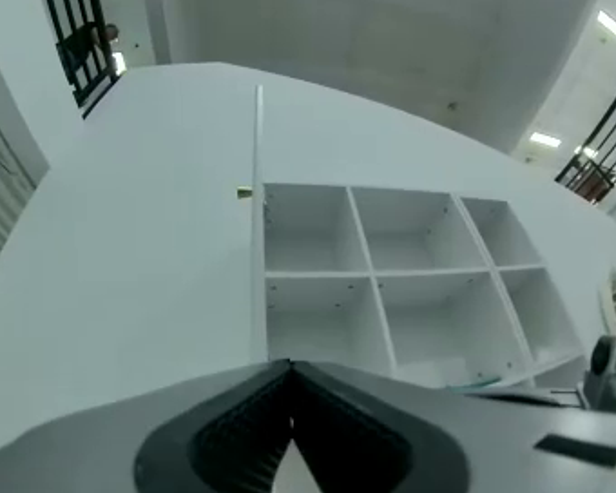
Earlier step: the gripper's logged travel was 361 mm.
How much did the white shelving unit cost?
The photo can't tell us what the shelving unit cost.

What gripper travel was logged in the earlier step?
The logged gripper travel was 361 mm.

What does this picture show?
A wide-angle view past a dark gripper shows a white unit with open square compartments set in a large white panel, with a pale ceiling and lights above.

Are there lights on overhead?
Yes, bright lights are visible on the ceiling.

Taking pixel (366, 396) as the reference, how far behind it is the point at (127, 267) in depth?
76.4 centimetres

